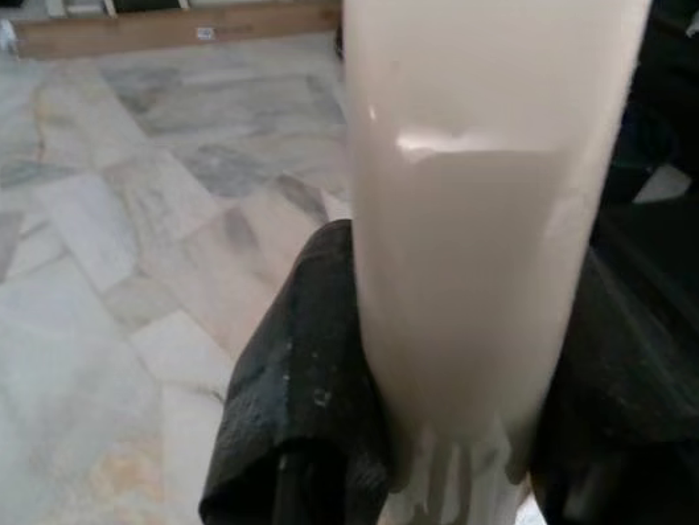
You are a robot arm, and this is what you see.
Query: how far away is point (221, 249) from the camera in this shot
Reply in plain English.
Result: The distance from the camera to point (221, 249) is 1133 millimeters.
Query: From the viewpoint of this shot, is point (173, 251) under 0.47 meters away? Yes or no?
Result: No.
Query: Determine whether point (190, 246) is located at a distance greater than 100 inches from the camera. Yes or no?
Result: No.
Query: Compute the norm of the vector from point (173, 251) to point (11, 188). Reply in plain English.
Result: The estimated distance from point (11, 188) to point (173, 251) is 422 millimeters.
